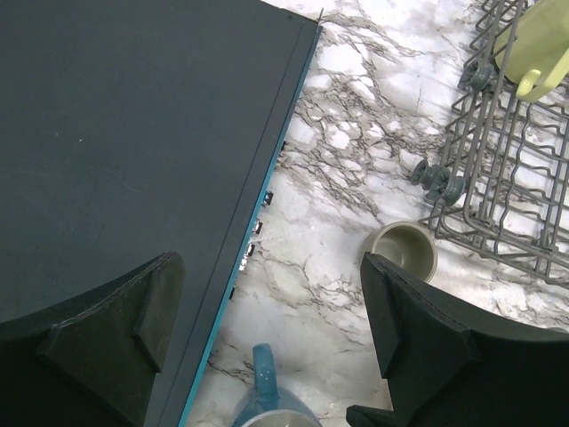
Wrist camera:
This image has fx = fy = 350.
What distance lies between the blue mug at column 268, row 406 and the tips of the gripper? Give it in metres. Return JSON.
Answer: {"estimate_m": 0.155}
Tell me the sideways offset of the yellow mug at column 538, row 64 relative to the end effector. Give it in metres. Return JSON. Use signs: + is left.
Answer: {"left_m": -0.283}
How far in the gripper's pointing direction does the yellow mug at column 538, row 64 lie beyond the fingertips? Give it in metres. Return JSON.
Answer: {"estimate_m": 0.291}
